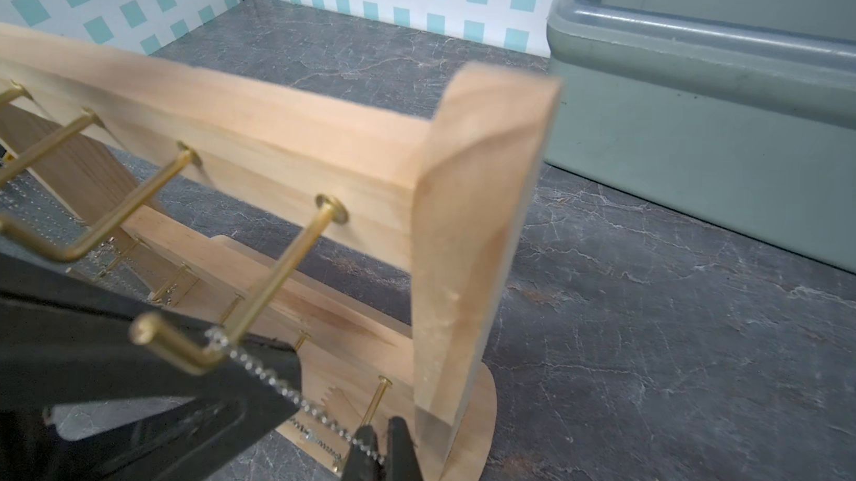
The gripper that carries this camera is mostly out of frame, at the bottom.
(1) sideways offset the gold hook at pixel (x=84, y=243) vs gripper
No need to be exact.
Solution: 6 centimeters left or so.
